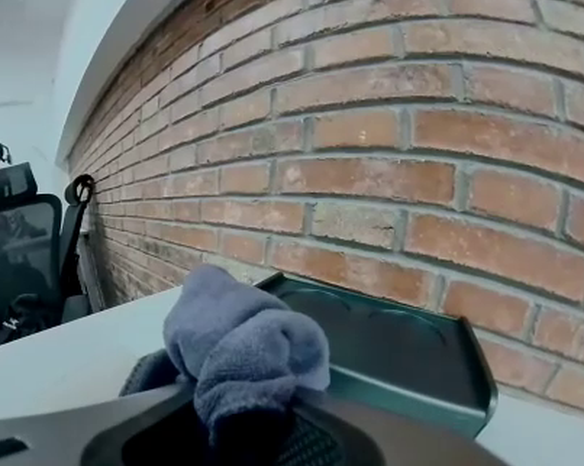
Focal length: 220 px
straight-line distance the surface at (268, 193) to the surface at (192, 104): 11in
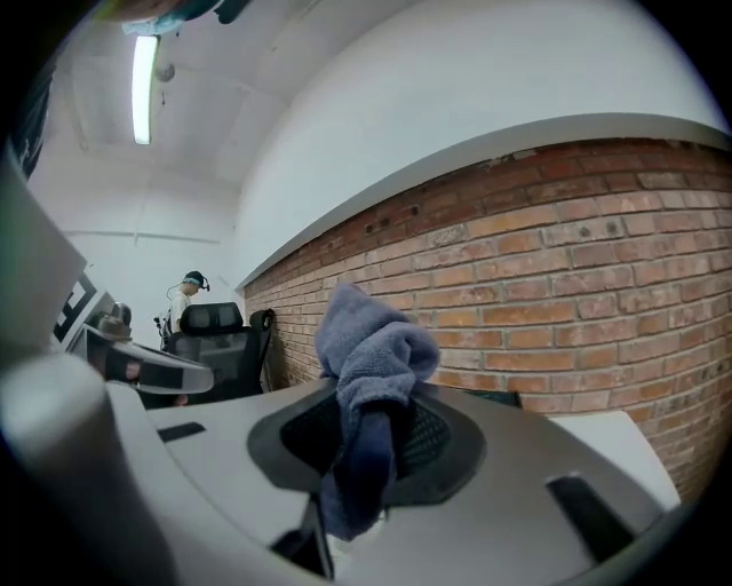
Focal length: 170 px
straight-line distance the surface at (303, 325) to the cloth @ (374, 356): 39in
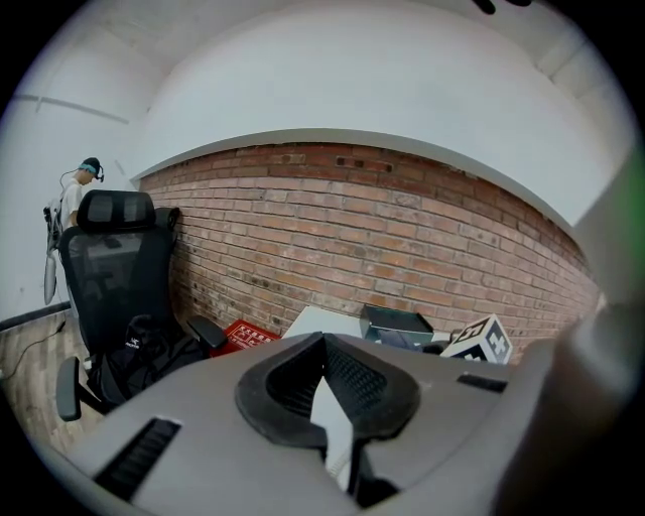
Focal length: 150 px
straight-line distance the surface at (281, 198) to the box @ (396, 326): 27in
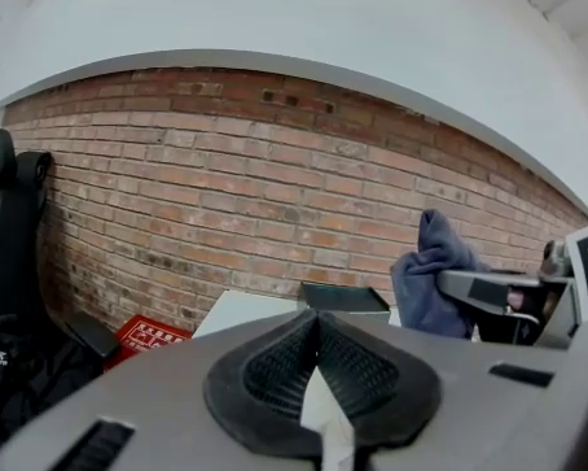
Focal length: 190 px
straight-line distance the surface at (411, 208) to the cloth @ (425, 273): 20in
